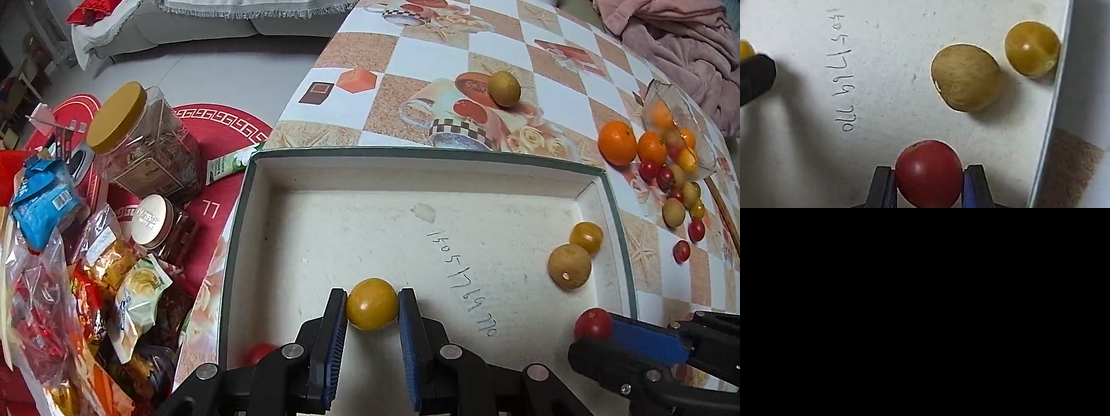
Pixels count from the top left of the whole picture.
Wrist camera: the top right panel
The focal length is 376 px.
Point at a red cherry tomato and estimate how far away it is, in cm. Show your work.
Position in the image: (929, 174)
Opposite edges: (894, 176), (963, 176)
Size in the image = 963 − 894 = 69 px
Real size ≈ 2.2 cm
Distance from the camera = focal length × real size / size in the image = 376 × 2.2 / 69 = 12.0 cm
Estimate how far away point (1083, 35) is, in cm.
14.9
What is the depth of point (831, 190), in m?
0.161
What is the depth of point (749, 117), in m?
0.185
